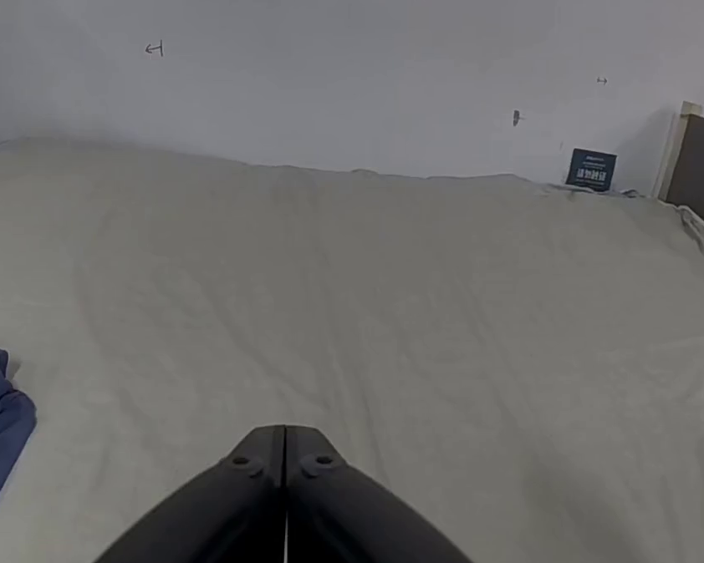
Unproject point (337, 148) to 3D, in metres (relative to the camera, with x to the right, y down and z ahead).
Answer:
(-0.035, -0.350, 1.215)

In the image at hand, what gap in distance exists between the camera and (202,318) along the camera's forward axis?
0.548m

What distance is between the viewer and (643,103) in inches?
49.85

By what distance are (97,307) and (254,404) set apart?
237 mm

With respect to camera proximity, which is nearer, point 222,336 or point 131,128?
point 222,336

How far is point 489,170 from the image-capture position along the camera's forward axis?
1310 mm

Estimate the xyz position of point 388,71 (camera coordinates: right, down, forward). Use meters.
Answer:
(0.104, -0.533, 1.133)

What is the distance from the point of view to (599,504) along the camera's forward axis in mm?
399

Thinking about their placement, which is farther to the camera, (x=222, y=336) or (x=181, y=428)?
(x=222, y=336)

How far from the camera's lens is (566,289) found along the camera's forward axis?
75.3 centimetres

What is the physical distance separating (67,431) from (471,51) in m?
1.214

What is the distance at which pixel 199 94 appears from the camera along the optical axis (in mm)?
1092

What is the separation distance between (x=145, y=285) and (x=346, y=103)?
78.8 cm

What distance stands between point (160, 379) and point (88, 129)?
0.957 meters

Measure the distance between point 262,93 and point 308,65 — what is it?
138 mm

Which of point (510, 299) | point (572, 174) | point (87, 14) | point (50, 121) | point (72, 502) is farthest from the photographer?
point (572, 174)

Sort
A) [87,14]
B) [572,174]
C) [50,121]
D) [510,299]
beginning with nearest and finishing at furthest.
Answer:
[510,299] → [87,14] → [50,121] → [572,174]

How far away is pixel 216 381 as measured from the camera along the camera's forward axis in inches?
18.38

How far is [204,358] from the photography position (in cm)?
49.0

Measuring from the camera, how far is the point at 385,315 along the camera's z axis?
24.32 inches

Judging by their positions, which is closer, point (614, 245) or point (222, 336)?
point (222, 336)

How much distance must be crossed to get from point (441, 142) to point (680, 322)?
77.9 centimetres

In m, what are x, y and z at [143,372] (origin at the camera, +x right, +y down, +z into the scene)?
(-0.212, 0.098, 0.455)
